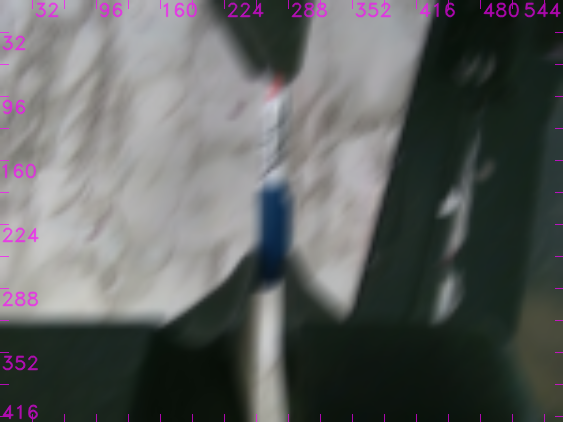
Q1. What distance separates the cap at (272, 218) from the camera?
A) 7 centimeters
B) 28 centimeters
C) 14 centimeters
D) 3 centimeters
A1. C

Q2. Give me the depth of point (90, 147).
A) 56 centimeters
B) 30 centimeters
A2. B

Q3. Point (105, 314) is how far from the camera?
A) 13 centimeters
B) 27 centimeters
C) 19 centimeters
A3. B

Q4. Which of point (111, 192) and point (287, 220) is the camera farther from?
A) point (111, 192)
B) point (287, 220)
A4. A

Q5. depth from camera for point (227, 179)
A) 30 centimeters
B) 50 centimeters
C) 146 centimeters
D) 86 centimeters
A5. A

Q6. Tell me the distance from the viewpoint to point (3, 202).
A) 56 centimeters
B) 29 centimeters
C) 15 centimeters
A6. B

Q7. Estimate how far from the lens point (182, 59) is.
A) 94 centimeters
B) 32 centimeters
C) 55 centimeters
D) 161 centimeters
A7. B

